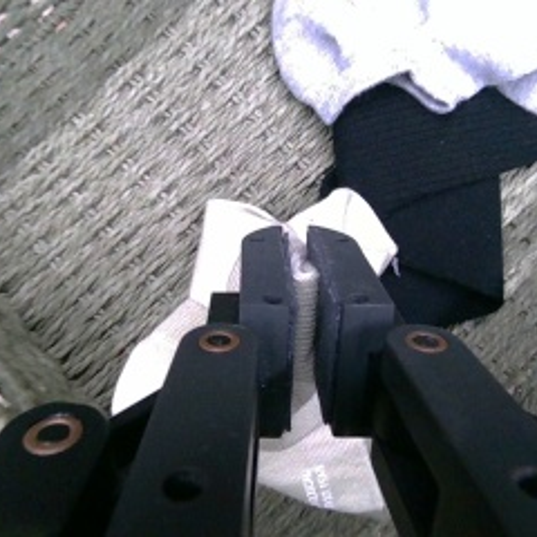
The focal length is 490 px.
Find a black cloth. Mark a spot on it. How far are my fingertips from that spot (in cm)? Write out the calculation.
Where the fingertips would meet: at (305, 277), depth ≈ 11.2 cm
Black cloth: at (421, 162), depth ≈ 19.5 cm
Ahead = object depth − fingertip depth = 19.5 − 11.2 = 8.3 cm
Right of the fingertips ≈ 5.4 cm
Down from the fingertips ≈ -4.5 cm
Total distance = √(ahead² + right² + down²) = √(8.3² + 5.4² + (-4.5)²) = 10.9 cm
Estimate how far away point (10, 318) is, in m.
0.197
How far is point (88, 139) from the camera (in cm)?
21.2
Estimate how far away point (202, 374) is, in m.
0.069
